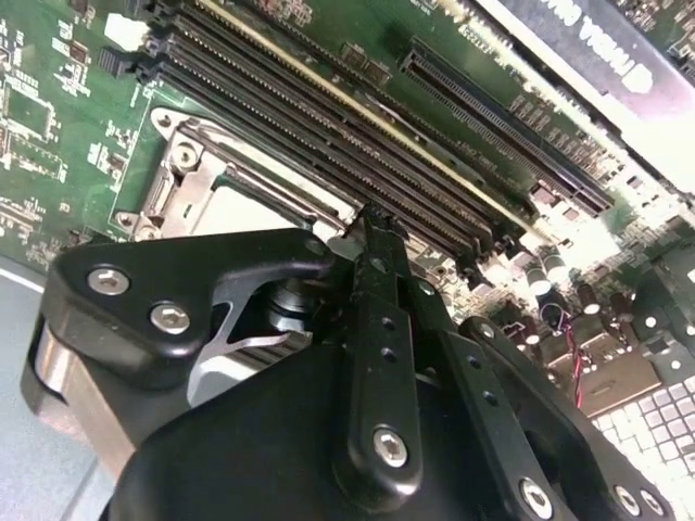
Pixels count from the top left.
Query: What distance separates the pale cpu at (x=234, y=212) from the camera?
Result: 0.17m
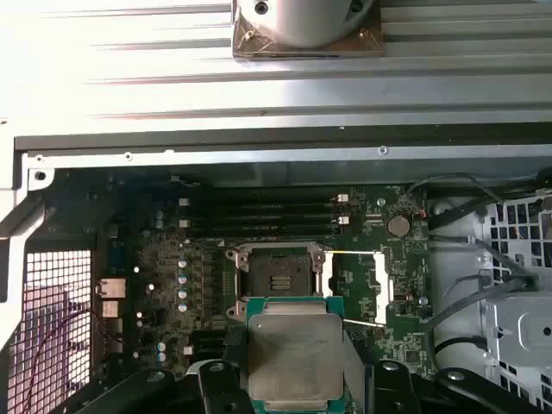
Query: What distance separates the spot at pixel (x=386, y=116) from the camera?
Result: 0.35m
